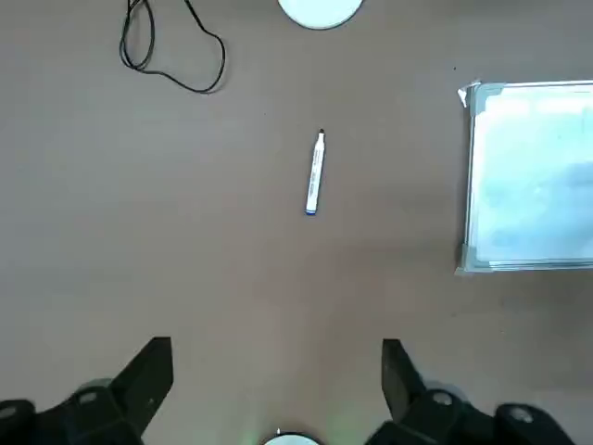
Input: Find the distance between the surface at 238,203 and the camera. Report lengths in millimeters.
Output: 596
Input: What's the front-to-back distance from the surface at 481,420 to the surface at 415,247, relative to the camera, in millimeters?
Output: 507
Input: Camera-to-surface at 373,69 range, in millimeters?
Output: 553
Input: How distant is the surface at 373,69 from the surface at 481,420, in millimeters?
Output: 549
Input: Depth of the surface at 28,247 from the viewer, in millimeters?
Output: 619
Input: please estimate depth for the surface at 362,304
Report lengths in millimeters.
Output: 622
